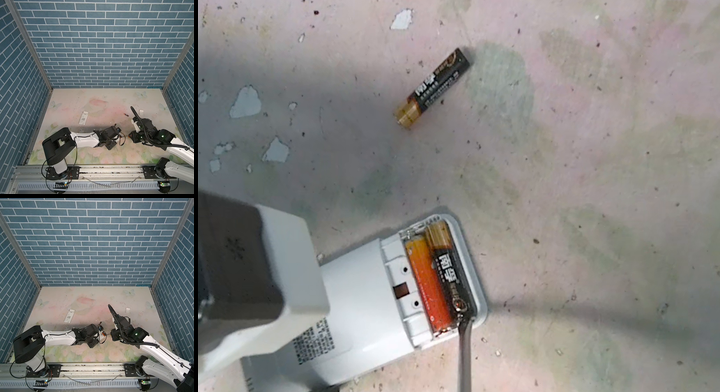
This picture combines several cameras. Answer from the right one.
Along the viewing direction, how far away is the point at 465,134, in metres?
0.239 metres
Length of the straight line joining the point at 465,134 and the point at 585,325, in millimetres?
102 millimetres
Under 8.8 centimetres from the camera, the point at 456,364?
No
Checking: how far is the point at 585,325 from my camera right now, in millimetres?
204 millimetres
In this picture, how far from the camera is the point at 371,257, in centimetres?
22.2 centimetres
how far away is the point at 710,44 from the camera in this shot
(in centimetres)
21.7 centimetres
